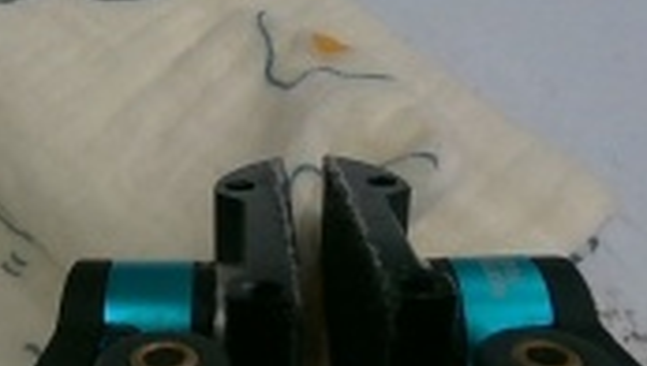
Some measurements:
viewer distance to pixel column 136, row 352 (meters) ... 0.069
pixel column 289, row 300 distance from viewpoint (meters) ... 0.075
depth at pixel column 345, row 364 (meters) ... 0.087
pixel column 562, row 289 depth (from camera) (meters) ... 0.084
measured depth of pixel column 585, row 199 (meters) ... 0.165
